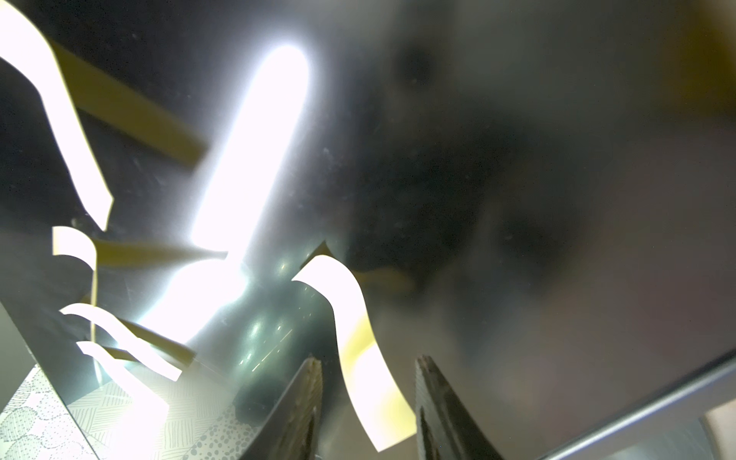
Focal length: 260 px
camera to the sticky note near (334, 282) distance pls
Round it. 11 centimetres
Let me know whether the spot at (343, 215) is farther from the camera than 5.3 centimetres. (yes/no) Yes
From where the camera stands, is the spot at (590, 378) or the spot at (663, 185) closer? The spot at (663, 185)
